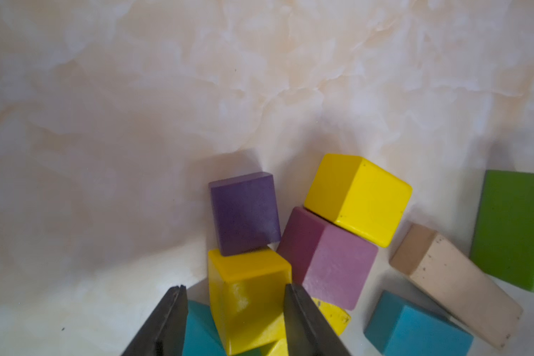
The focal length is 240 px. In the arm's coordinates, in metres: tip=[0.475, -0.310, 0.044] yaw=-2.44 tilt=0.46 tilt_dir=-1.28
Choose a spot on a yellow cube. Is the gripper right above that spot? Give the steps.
Yellow cube: pixel (248, 305)
Spot straight below the gripper: (232, 300)
Offset right in the picture ≈ 0.005 m
Offset up in the picture ≈ 0.000 m
Picture right, in the arm's axes = (cos(yaw), sin(yaw)) = (cos(-2.44), sin(-2.44)) = (-0.764, -0.645)
Picture up, in the arm's axes = (-sin(yaw), cos(yaw)) = (0.645, -0.764)
Move = offset right · picture right + offset up · picture up = 0.005 · (-0.764, -0.645) + 0.000 · (0.645, -0.764) = (-0.004, -0.003) m
New position = tip + move = (0.475, -0.310) + (-0.004, -0.003) = (0.471, -0.313) m
Length of the move = √((-0.004)² + (-0.003)²) = 0.005 m
Lined up (within 0.02 m)? 0.005 < 0.02, so yes
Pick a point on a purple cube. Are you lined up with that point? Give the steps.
Purple cube: pixel (243, 216)
Spot straight below the gripper: (232, 300)
Offset right in the picture ≈ 0.008 m
Offset up in the picture ≈ 0.028 m
Picture right, in the arm's axes = (cos(yaw), sin(yaw)) = (cos(-2.44), sin(-2.44)) = (-0.764, -0.645)
Picture up, in the arm's axes = (-sin(yaw), cos(yaw)) = (0.645, -0.764)
Move = offset right · picture right + offset up · picture up = 0.008 · (-0.764, -0.645) + 0.028 · (0.645, -0.764) = (0.012, -0.027) m
New position = tip + move = (0.475, -0.310) + (0.012, -0.027) = (0.487, -0.337) m
Length of the move = √(0.012² + (-0.027)²) = 0.030 m
Lined up (within 0.02 m)? 0.030 ≥ 0.02, so no
